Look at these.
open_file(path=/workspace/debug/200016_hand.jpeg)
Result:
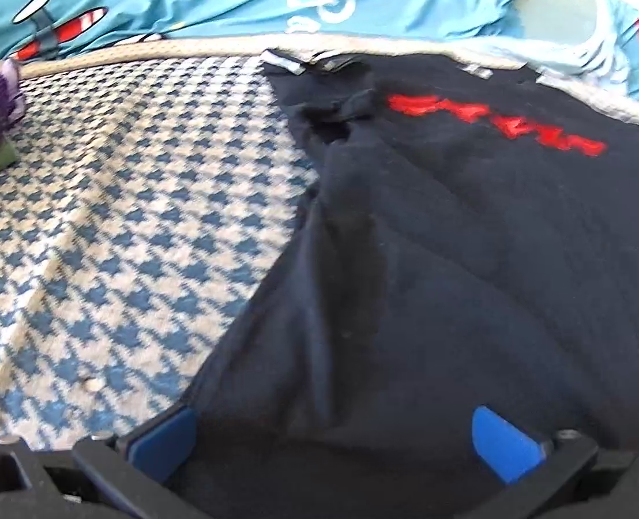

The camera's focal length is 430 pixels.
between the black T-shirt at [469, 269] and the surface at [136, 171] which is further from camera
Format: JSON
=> {"answer": "surface at [136, 171]"}
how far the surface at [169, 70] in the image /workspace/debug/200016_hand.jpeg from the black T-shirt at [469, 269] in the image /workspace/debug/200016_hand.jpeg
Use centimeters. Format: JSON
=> {"answer_cm": 38.1}
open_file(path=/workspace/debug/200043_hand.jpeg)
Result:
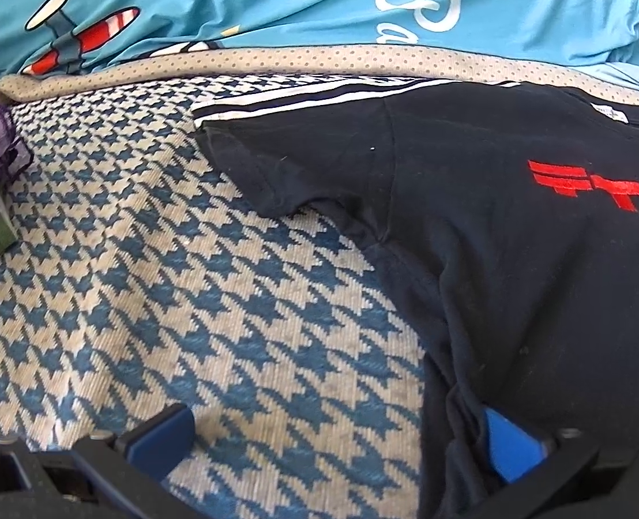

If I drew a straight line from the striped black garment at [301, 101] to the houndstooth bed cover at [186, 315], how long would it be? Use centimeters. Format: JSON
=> {"answer_cm": 18.7}
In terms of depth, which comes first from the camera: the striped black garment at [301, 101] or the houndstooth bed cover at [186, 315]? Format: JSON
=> {"answer": "houndstooth bed cover"}
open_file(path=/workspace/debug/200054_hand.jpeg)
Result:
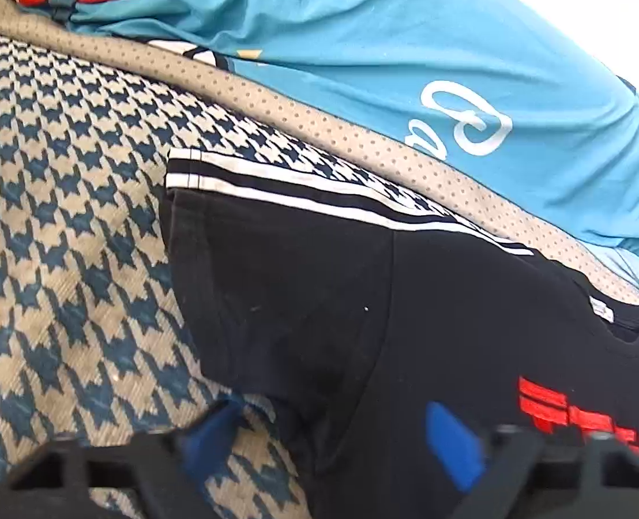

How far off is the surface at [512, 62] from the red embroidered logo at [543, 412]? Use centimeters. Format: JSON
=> {"answer_cm": 26.6}
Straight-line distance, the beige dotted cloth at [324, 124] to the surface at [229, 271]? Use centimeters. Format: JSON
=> {"answer_cm": 17.6}
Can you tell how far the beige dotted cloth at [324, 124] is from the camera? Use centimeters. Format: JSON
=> {"answer_cm": 31.1}
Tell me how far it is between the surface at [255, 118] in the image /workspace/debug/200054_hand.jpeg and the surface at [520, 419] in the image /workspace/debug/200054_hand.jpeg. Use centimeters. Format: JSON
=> {"answer_cm": 26.6}
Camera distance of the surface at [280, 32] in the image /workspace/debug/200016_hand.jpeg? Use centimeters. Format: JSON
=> {"answer_cm": 46.0}
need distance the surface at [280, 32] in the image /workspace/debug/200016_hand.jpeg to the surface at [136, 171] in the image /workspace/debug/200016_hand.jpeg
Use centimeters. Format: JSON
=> {"answer_cm": 28.3}
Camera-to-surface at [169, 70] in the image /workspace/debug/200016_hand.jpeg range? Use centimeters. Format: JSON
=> {"answer_cm": 42.0}
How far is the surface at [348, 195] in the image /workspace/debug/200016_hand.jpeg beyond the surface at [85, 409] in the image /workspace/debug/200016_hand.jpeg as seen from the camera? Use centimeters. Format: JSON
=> {"answer_cm": 8.2}
